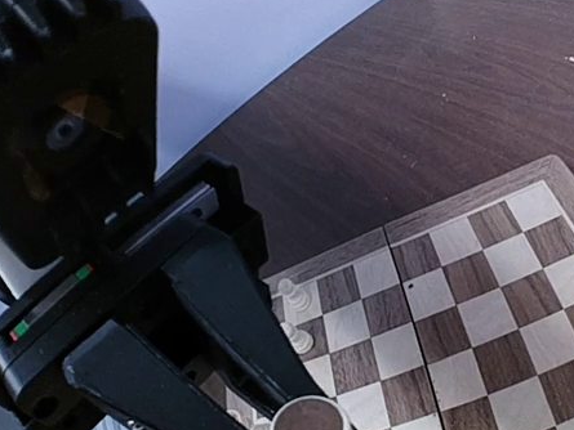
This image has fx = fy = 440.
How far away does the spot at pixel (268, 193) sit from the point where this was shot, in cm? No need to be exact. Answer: 45 cm
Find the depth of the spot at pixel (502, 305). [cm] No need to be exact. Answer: 23 cm
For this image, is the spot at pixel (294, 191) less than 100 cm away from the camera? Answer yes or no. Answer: yes
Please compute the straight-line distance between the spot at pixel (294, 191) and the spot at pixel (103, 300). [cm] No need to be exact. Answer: 34 cm
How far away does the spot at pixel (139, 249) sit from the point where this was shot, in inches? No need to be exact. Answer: 4 in
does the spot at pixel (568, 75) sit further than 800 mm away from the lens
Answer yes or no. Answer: no
